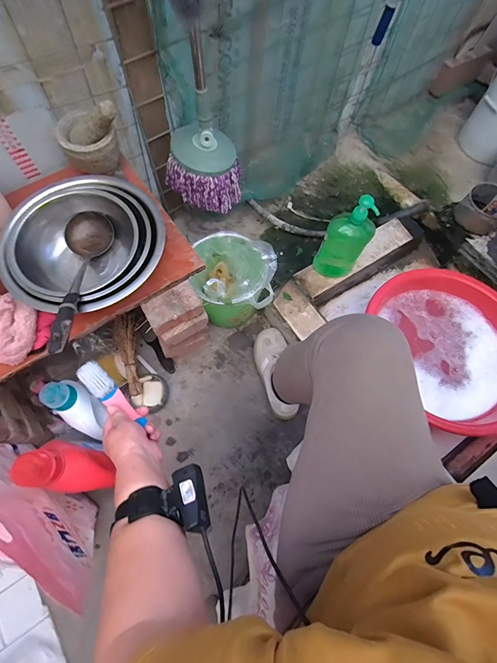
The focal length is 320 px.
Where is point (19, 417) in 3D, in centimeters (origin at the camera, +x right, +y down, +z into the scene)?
(-52.4, 19.7, 72.5)

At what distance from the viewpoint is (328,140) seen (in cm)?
121.1

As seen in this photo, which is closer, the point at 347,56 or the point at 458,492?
the point at 458,492

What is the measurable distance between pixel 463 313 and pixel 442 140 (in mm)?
868

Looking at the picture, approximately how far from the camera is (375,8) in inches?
32.34

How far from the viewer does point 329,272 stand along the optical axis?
0.925 m

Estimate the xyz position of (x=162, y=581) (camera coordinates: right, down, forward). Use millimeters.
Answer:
(-80, 232, 295)

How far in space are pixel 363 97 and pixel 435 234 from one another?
1.800ft

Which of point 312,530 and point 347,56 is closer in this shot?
point 312,530

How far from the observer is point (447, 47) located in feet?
3.760

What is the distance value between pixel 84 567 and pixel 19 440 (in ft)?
1.097

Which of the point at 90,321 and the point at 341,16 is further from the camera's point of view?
the point at 341,16

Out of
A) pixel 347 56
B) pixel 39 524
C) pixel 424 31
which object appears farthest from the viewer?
pixel 424 31

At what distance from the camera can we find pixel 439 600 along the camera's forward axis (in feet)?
0.510

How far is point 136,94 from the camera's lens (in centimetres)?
67.5

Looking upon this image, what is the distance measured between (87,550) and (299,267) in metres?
0.895

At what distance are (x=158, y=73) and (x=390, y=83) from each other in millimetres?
907

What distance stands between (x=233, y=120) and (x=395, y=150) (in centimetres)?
83.5

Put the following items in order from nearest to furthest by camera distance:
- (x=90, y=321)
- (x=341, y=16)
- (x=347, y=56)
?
1. (x=90, y=321)
2. (x=341, y=16)
3. (x=347, y=56)

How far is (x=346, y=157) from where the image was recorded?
1.234m

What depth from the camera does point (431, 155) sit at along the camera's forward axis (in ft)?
4.277

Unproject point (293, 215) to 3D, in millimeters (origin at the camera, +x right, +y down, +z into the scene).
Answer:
(164, -424, 1156)

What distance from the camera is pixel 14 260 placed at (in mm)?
557
